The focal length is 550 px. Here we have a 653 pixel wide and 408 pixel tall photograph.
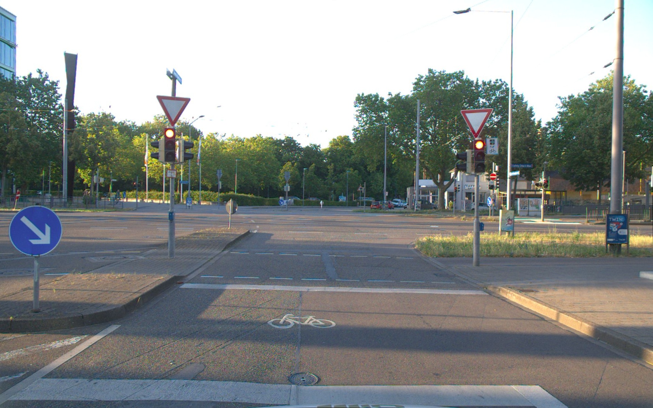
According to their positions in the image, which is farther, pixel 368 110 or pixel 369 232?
pixel 368 110

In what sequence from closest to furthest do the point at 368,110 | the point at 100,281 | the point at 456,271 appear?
the point at 100,281 → the point at 456,271 → the point at 368,110

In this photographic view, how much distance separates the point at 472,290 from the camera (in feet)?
33.3

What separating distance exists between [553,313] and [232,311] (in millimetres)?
4627

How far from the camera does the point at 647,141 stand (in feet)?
212

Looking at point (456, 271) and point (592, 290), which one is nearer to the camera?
point (592, 290)

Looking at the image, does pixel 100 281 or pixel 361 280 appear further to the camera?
pixel 361 280

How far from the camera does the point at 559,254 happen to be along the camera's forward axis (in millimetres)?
16694

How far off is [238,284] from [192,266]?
2834mm

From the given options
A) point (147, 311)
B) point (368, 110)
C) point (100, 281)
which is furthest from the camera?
point (368, 110)

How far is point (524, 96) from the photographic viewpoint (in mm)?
60325

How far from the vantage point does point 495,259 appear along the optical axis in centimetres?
1552

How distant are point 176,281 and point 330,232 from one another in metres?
15.5

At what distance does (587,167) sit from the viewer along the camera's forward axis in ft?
199

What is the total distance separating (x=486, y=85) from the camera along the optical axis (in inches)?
2734

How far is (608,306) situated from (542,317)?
3.28 feet

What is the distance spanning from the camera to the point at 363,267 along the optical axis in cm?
1344

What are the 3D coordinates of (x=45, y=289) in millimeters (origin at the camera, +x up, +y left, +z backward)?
(-1313, 4471, -8563)

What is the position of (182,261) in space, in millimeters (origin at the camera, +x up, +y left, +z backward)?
(-1416, 3669, -13489)

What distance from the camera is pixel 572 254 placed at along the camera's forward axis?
1662 centimetres

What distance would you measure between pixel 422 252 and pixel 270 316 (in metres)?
10.6

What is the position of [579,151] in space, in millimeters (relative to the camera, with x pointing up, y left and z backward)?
(5152, -27332, -60553)

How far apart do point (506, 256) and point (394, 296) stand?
27.0ft
